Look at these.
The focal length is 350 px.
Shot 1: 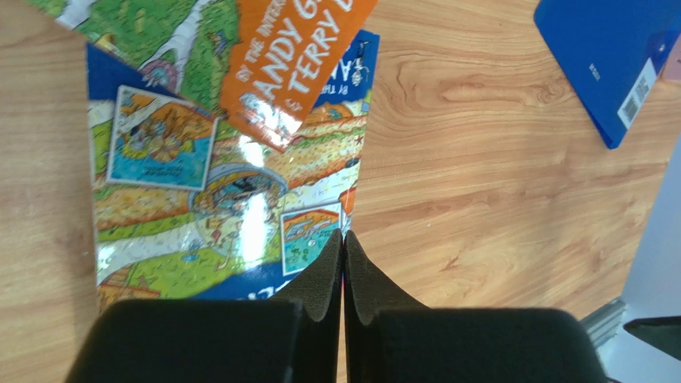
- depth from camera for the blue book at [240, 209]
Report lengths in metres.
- 0.171 m
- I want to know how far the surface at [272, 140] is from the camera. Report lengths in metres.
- 0.168 m
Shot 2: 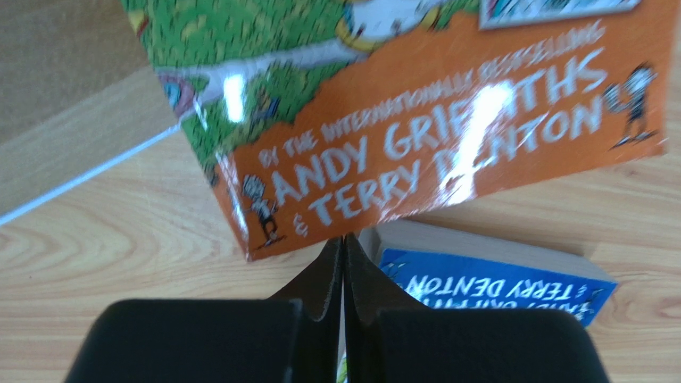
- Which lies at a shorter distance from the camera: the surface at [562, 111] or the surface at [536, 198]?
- the surface at [562, 111]
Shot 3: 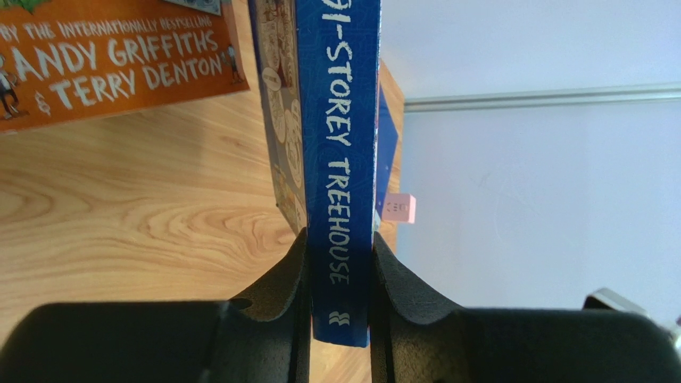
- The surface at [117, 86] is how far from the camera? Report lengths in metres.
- 0.163 m
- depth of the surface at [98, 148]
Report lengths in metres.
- 0.188 m
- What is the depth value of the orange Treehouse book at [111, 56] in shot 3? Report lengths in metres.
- 0.161 m
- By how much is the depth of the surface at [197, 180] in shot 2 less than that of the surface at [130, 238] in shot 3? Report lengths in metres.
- 0.062 m
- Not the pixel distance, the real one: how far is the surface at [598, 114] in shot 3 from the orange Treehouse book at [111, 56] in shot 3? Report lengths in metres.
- 0.914 m
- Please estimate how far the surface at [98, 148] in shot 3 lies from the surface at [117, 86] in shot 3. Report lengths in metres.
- 0.045 m
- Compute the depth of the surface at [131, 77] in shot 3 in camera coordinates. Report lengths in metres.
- 0.167 m
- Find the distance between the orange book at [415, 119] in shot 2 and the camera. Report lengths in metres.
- 0.095 m
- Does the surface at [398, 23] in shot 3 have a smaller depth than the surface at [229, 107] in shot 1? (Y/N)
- N
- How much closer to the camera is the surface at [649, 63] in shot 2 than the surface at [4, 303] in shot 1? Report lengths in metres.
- 0.062 m
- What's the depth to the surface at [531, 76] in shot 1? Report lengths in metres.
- 0.299 m
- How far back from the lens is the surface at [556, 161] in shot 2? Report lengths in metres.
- 0.101 m
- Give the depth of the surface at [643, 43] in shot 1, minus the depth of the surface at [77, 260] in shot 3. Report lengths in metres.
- 0.190 m
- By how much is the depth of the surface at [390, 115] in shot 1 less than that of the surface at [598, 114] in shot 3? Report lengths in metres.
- 0.532 m
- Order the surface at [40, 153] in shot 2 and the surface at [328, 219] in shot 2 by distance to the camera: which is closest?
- the surface at [328, 219] in shot 2
